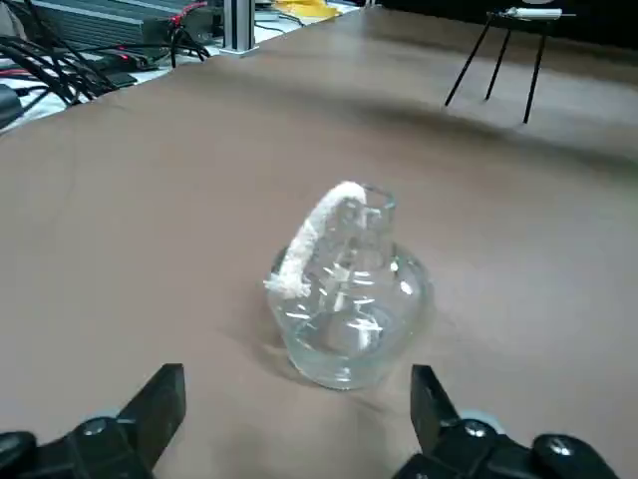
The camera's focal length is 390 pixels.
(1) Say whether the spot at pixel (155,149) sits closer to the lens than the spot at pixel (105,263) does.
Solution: no
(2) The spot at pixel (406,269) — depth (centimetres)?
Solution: 21.5 centimetres
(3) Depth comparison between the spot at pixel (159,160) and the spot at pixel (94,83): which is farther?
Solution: the spot at pixel (94,83)
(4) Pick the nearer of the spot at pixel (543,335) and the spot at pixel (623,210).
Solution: the spot at pixel (543,335)
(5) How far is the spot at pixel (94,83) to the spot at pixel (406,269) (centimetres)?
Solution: 46.6 centimetres
